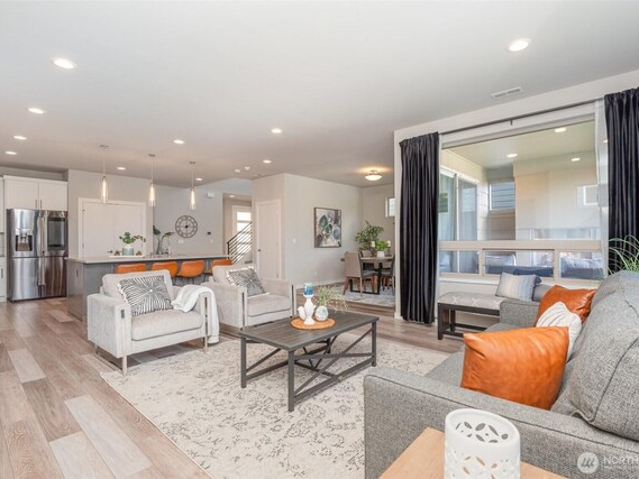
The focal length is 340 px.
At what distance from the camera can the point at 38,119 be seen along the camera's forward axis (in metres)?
4.41

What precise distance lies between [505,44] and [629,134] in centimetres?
161

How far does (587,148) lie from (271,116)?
3.68 meters

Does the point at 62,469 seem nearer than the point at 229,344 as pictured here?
Yes

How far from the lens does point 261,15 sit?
2393 mm

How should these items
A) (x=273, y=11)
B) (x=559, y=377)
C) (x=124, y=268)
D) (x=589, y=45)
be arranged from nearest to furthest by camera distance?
(x=559, y=377) → (x=273, y=11) → (x=589, y=45) → (x=124, y=268)

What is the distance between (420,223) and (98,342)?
3.93 m

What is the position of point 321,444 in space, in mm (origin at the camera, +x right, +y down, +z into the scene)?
(13, 1175, 1960)

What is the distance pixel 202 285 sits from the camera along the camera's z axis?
418 cm

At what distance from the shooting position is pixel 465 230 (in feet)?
15.3

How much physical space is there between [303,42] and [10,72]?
9.06ft

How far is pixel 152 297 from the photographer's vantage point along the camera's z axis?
3461 millimetres

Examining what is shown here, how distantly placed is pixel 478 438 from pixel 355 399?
6.06 feet

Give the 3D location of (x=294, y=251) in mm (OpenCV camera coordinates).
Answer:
(-578, 288, 8019)

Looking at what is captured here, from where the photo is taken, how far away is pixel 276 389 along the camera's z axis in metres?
2.64

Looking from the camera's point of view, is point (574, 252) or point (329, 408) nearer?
point (329, 408)

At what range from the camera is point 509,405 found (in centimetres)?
104

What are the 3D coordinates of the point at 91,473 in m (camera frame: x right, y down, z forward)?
(-1.14, 1.18, 1.72)

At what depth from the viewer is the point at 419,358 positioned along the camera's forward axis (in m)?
3.33

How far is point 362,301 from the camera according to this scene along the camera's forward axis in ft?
20.9

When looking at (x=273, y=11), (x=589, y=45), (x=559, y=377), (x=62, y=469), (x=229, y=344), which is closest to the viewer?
(x=559, y=377)

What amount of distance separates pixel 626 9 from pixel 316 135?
3529mm

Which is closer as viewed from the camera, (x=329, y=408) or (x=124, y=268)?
(x=329, y=408)
